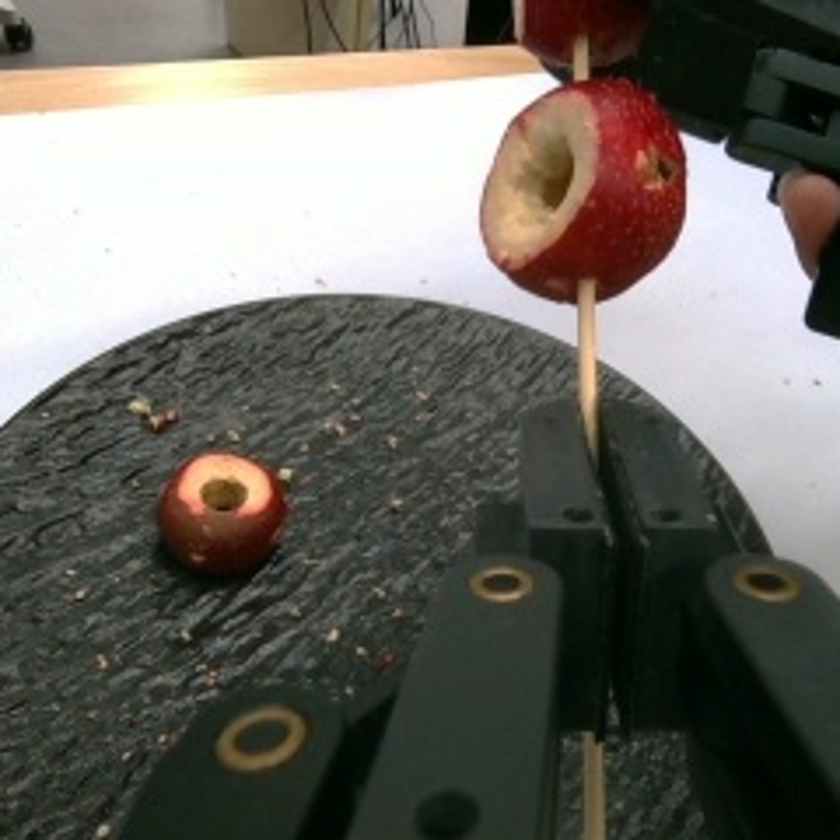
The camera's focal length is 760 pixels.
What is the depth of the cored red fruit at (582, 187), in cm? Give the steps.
Physical size: about 2.6 cm
Endpoints: (582, 82), (582, 299)
Size in the image = 299 - 82 = 217 px
Depth = focal length * physical size / size in the image = 760 * 2.6 / 217 = 9.1 cm
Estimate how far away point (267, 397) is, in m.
0.229
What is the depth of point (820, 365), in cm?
33.2
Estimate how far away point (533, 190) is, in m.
0.099
